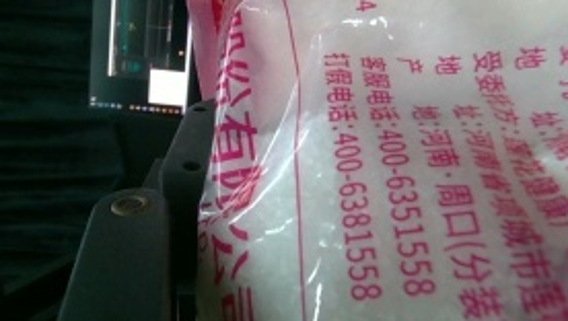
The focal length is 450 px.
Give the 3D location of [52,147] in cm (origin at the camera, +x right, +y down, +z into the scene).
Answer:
(-103.0, -6.0, 195.0)

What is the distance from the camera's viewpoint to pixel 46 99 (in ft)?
6.258

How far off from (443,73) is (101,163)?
203.1cm

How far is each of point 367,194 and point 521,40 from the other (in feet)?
0.205

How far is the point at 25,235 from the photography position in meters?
2.038

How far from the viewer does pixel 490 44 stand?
4.39 inches

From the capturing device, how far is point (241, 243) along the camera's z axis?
0.081m

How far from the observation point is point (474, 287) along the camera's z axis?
0.235 ft

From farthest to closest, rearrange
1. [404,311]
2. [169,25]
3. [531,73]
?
[169,25] > [531,73] > [404,311]

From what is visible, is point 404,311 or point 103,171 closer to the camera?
point 404,311

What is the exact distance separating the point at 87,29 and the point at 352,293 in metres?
2.057

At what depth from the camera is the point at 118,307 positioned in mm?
61

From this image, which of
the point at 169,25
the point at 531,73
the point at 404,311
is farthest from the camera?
the point at 169,25

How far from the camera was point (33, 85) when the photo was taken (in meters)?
1.895

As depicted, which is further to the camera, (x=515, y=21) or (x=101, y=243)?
(x=515, y=21)

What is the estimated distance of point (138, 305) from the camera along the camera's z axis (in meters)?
0.061

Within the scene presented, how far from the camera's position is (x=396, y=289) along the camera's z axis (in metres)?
0.072

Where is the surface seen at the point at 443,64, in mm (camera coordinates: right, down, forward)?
(40, -24, 112)

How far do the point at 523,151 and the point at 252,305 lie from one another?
0.206 feet

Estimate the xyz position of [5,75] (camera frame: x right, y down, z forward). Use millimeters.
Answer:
(-1214, -371, 1881)

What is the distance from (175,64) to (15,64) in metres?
0.764

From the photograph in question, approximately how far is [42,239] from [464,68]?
2287mm
